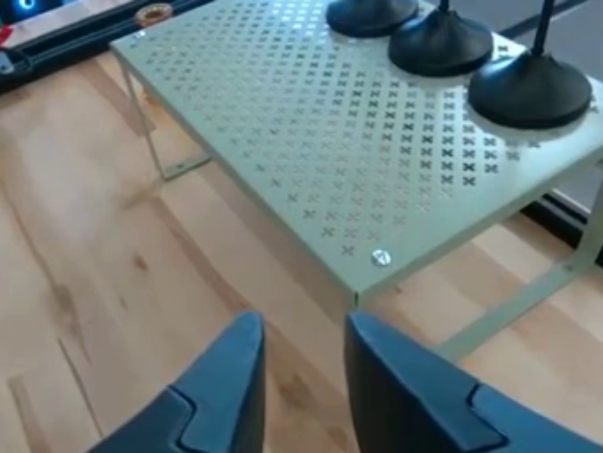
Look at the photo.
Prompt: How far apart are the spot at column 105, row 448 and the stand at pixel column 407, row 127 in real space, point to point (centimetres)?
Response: Estimated: 30.8 centimetres.

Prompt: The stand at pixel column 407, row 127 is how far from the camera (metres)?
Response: The camera is 0.345 metres from the stand at pixel column 407, row 127.

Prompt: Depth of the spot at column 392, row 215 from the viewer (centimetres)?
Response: Its depth is about 29.5 centimetres.

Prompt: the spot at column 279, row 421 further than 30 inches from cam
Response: no

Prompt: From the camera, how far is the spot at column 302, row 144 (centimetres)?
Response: Roughly 34.2 centimetres.

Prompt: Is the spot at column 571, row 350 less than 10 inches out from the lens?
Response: no

